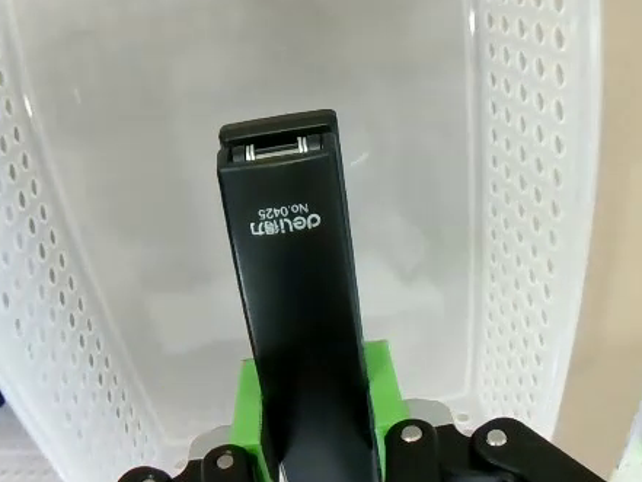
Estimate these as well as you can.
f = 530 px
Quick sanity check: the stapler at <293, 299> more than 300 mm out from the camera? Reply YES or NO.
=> NO
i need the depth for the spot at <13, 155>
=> 181 mm
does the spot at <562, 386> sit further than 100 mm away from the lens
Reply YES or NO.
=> YES
